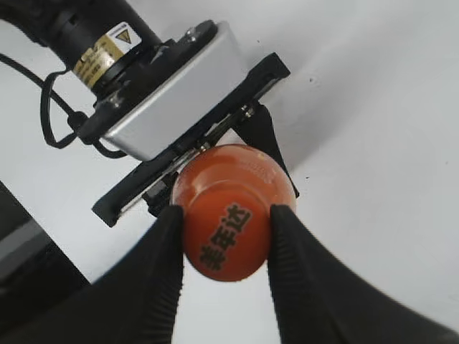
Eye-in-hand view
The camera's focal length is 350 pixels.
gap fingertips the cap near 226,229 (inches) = 0.6
